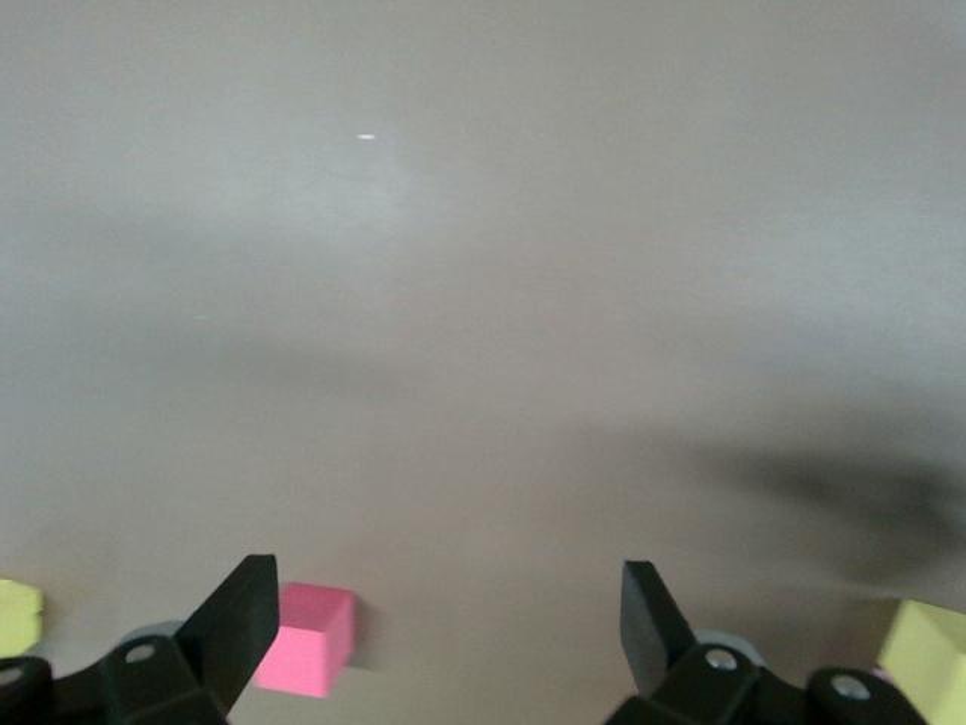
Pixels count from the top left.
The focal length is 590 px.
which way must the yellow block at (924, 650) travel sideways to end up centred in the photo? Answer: left
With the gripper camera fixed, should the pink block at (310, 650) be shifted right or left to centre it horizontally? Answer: right
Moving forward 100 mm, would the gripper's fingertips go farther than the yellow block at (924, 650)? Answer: No.
